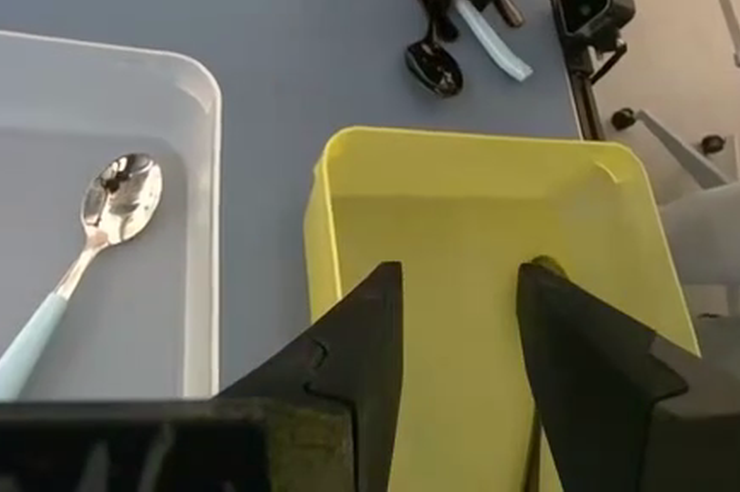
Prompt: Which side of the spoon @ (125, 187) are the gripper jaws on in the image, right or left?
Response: right

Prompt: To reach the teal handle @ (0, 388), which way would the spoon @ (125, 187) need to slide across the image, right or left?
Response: left

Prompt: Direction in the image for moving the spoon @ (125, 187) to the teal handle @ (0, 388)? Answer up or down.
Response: down

